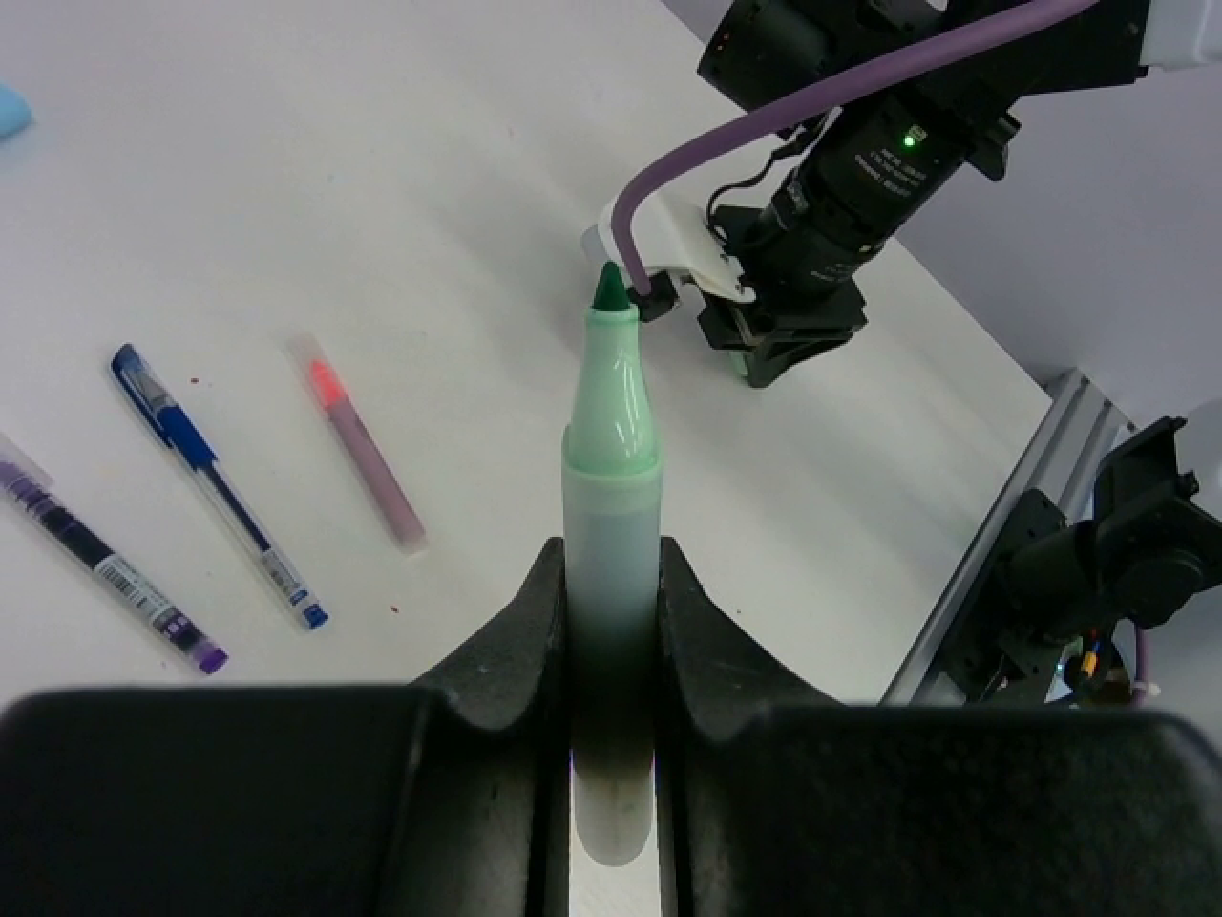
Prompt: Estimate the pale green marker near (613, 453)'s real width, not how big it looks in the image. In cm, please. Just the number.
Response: 1.3

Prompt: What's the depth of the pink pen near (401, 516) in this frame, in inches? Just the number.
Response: 13.4

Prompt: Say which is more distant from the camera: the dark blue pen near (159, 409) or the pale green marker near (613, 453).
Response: dark blue pen

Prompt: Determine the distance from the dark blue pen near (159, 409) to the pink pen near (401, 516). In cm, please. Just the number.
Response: 11.0

